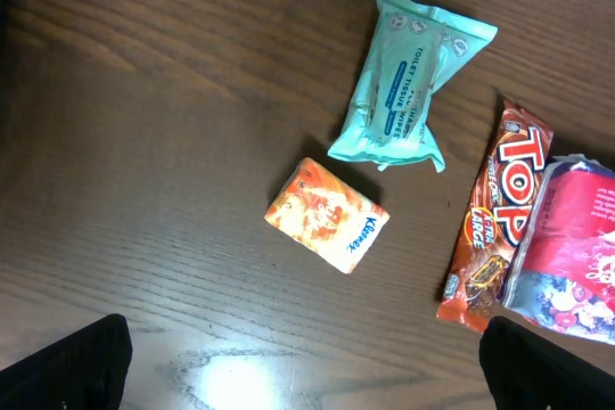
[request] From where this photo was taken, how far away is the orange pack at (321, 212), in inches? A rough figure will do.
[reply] Around 10 in.
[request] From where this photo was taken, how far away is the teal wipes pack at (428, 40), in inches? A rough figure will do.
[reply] Around 9 in.
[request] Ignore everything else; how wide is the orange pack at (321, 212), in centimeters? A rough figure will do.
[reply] Around 5 cm.
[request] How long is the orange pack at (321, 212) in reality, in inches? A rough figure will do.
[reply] Around 3 in.
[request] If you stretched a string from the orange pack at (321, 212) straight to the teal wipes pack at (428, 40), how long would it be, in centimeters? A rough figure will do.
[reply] Around 13 cm.
